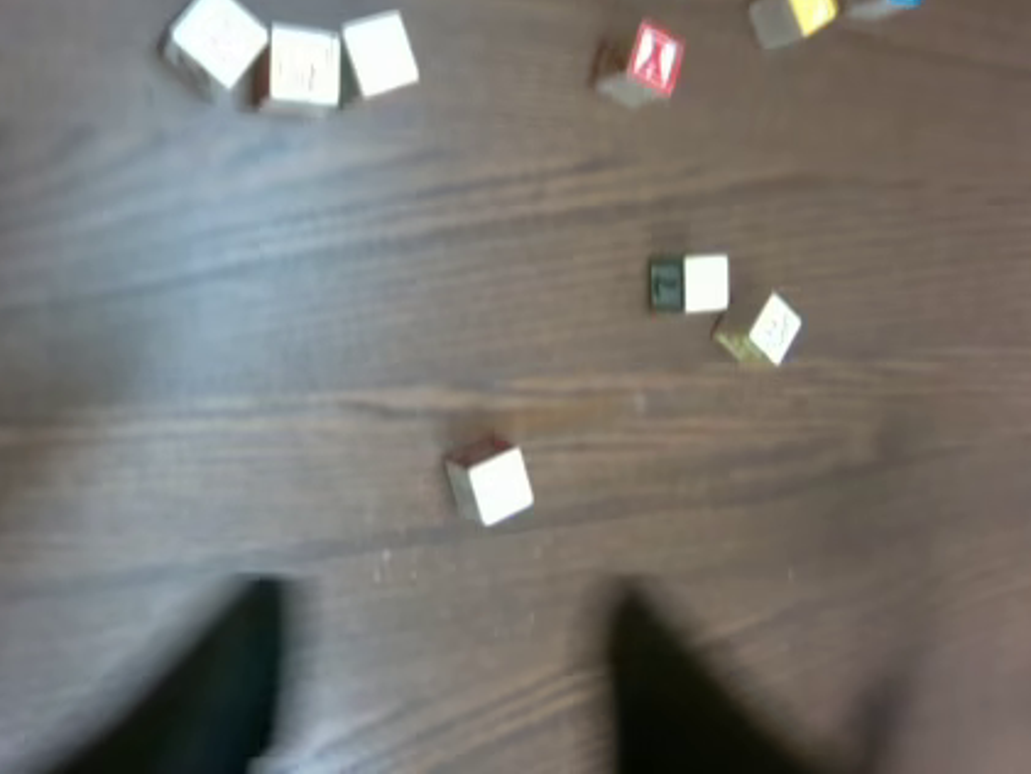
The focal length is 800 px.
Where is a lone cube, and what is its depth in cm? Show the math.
Pixel: (493, 483)
Edges: (451, 494), (528, 469)
Apparent size = sqrt((528 - 451)**2 + (494 - 469)**2) = 81 px
Real size ~ 4.1 cm
Distance = focal length * real size / apparent size = 800 * 4.1 / 81 = 40.5 cm
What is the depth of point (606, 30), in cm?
44.1
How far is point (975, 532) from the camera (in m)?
0.602
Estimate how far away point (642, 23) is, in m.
0.416
